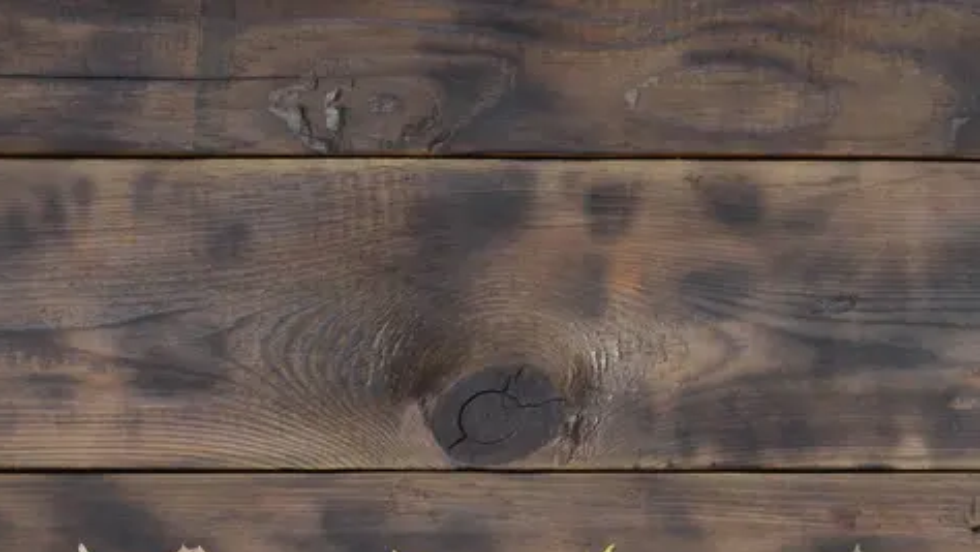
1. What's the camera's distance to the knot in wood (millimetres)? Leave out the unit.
956
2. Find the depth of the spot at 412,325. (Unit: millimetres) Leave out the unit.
951
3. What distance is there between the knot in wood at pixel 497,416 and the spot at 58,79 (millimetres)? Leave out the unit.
265
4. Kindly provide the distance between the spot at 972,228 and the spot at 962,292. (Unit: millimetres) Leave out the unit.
32
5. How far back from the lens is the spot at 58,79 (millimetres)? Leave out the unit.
947
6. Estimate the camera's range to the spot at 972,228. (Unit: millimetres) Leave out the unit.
956
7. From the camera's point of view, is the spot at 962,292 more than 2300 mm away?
Nope.
